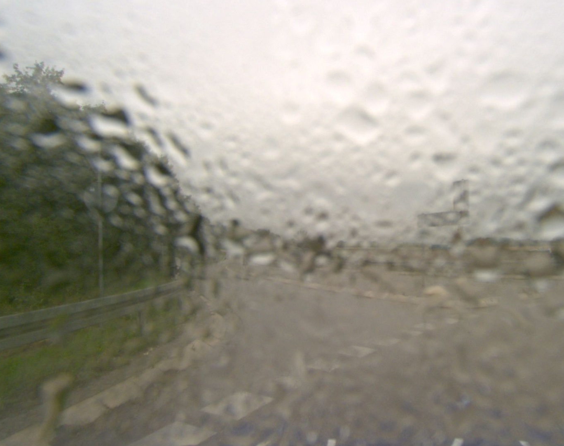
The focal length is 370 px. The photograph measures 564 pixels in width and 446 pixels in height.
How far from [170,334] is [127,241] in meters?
20.0

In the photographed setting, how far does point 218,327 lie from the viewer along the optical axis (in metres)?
8.38

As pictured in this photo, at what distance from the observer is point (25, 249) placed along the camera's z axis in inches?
590

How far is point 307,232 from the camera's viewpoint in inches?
2176

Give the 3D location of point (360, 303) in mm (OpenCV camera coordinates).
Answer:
(2762, 2771, 12390)

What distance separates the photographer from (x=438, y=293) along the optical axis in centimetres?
1145

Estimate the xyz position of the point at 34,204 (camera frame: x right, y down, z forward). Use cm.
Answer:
(-1179, -78, 2032)

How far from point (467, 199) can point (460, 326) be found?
4.89 metres

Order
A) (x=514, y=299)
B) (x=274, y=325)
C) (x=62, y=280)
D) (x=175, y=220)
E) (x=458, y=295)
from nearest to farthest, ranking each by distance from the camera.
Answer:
(x=274, y=325)
(x=514, y=299)
(x=458, y=295)
(x=62, y=280)
(x=175, y=220)

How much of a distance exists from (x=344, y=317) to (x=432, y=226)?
5055 millimetres

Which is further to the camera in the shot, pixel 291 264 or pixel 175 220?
pixel 175 220

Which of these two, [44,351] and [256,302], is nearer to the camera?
[44,351]

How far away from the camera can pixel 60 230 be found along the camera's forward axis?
56.2 feet

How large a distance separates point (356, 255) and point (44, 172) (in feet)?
96.9

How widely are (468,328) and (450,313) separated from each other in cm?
165

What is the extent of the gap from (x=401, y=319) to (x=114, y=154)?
22.6 feet

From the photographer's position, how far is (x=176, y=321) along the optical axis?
8907 mm

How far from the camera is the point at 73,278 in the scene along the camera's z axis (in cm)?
1766

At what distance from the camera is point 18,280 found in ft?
49.1

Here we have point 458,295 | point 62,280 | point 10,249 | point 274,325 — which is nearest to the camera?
point 274,325

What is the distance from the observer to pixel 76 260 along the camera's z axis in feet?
68.4

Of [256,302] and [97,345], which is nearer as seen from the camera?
[97,345]

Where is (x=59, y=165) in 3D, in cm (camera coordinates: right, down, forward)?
(-1077, -273, 2063)
